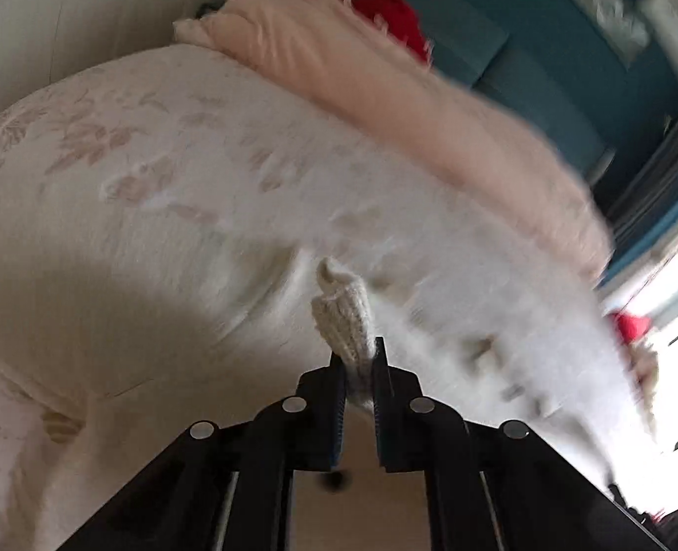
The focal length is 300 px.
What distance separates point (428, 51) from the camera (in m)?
0.814

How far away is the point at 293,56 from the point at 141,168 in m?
0.460

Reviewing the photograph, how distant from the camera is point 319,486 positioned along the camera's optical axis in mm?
152

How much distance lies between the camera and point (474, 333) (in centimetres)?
34.9

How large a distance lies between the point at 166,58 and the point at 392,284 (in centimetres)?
57.5

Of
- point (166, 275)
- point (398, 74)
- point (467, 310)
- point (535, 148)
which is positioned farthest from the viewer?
point (535, 148)

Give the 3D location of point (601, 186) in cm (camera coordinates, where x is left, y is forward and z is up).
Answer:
(-168.2, 134.8, 57.5)

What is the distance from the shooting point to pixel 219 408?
0.500 ft

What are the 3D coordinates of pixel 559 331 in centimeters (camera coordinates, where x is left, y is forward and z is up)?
(-47.1, 52.1, -12.5)

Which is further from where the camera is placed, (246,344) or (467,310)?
(467,310)

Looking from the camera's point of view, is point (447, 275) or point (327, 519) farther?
point (447, 275)

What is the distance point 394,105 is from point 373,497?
66.6cm

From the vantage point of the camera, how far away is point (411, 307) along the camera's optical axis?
0.324 metres

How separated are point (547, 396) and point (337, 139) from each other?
0.552 meters

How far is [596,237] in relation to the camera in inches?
38.32

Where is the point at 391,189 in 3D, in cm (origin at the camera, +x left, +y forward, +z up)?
(-8.3, 47.3, 14.0)

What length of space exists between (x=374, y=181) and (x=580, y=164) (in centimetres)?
165.1

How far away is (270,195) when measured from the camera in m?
0.315

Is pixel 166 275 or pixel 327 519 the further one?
pixel 166 275

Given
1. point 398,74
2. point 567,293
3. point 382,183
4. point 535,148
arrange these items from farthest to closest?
1. point 535,148
2. point 567,293
3. point 398,74
4. point 382,183

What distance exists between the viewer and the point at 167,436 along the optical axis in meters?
0.126

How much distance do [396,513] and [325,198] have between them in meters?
0.335

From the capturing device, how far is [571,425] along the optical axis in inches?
13.85
